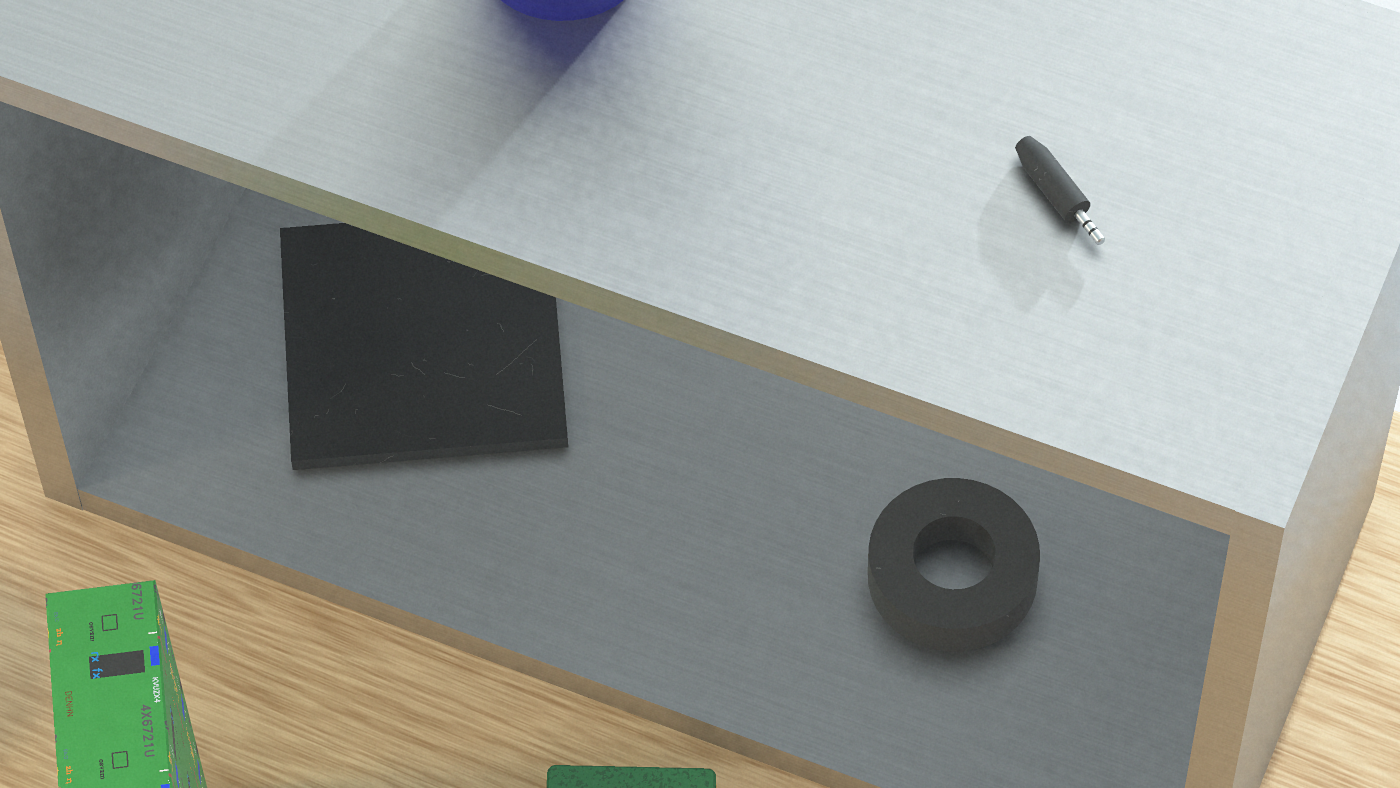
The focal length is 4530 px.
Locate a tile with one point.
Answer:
(412, 354)

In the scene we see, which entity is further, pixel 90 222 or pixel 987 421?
pixel 90 222

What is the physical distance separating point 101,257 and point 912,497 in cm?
32.6

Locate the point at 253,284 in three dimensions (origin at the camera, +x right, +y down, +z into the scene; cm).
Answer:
(-18.1, -4.4, 183.6)

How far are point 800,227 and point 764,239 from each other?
1.3 cm

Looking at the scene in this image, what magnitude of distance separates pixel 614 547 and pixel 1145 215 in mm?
351

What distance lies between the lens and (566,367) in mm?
1814

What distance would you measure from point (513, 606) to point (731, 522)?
92mm

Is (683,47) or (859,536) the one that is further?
(859,536)

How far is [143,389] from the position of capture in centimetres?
181.1

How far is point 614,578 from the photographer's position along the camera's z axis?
5.791ft

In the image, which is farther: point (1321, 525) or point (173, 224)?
point (173, 224)

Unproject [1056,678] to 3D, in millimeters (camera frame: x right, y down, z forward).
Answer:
(137, 109, 1740)

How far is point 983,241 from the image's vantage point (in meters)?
1.49

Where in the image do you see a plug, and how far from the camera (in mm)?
(1056, 185), 1490 mm

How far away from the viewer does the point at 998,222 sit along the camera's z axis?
1.50 m

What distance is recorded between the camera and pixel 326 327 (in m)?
1.82

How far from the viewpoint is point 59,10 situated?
1544 mm

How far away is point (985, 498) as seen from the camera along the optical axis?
1.76 m
